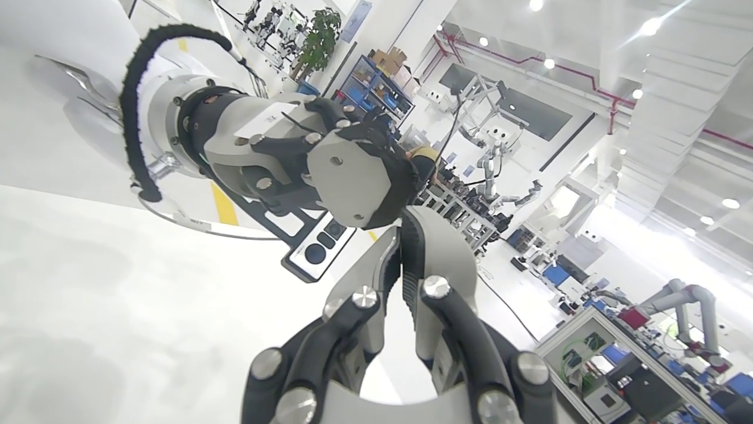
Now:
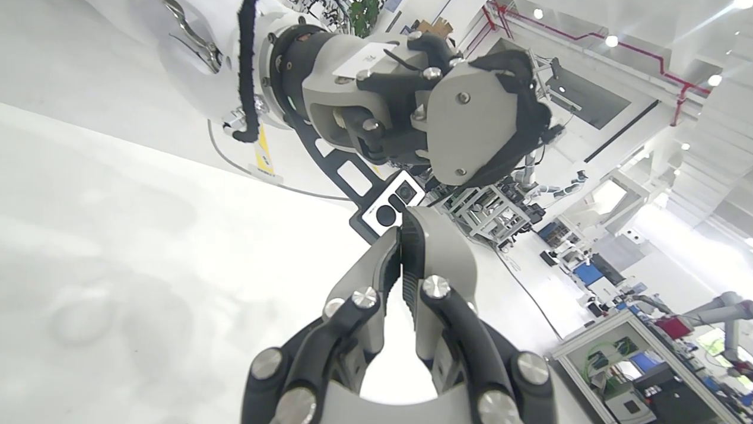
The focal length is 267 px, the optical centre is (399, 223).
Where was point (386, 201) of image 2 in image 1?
[315, 240]
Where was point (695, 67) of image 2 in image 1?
[621, 84]
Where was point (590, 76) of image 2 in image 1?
[535, 95]
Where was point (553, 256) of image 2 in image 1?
[523, 261]
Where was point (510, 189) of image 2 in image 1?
[475, 201]
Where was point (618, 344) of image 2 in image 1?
[588, 340]
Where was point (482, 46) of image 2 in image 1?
[436, 71]
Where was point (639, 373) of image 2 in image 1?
[611, 366]
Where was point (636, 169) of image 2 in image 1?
[585, 174]
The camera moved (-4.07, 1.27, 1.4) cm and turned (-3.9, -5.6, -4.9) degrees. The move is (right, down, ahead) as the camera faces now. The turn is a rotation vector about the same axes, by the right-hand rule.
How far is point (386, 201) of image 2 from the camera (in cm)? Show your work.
Match in image 1: (315, 240)
Lens distortion: small
Without the rotation = (315, 240) rotated by (3.9, 5.6, 4.9) degrees = (343, 216)
Parallax in x = 343 - 386 = -43 px
Pixels from centre = 343 - 399 = -56 px
Depth = (focal length * move right - pixels from centre * move ahead) / parallax = (267 * (-4.07) - (-56) * 1.4) / (-43) = (-1086.69 - (-78.4)) / (-43) = -1008.29 / (-43) = 23.4 cm
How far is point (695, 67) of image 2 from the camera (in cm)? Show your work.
Match in image 1: (621, 84)
Lens distortion: small
Without the rotation = (621, 84) rotated by (3.9, 5.6, 4.9) degrees = (694, 68)
Parallax in x = 694 - 695 = -1 px, too small to triangulate
Estimated depth ~ 414.2 cm
